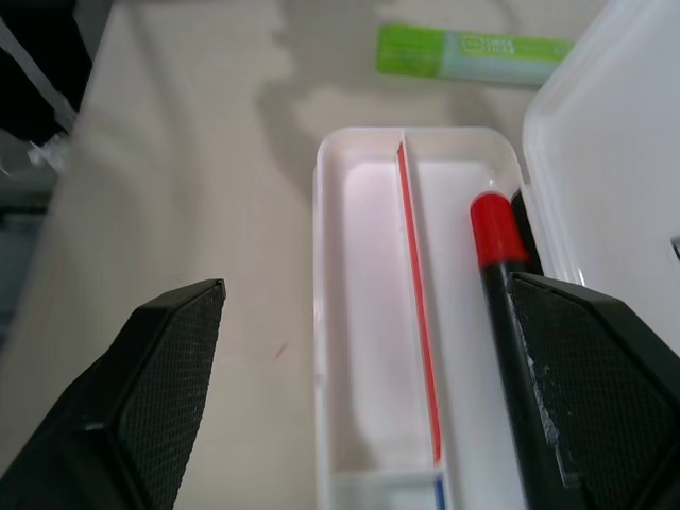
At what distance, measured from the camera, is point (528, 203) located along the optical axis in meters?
0.186

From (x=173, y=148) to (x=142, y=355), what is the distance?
18.2 centimetres

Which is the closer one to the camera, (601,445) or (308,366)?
(601,445)

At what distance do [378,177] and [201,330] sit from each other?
0.152m

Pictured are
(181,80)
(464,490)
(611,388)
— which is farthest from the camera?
(181,80)

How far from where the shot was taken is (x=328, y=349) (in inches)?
7.01

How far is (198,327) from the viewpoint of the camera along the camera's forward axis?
0.084 meters

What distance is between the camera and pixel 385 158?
221 mm

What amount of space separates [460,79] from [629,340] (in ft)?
0.716

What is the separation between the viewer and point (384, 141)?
0.708 ft

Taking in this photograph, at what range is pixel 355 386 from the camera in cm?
17.6

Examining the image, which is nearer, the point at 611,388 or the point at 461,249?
the point at 611,388

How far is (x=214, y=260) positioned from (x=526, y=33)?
0.240 metres

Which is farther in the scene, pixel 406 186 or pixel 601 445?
pixel 406 186

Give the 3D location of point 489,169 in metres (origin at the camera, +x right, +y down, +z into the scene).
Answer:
(0.081, -0.044, 0.218)

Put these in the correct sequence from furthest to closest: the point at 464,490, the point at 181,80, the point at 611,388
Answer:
the point at 181,80
the point at 464,490
the point at 611,388

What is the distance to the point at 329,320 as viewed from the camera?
0.184m

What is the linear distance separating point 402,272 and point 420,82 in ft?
0.403

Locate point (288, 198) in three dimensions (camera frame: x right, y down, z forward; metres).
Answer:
(-0.023, -0.028, 0.211)

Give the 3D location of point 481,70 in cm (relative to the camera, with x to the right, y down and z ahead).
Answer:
(8.7, -10.8, 24.4)

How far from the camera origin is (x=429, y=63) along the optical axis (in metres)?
0.244

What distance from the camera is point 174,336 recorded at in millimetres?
73

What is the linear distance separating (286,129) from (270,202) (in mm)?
47
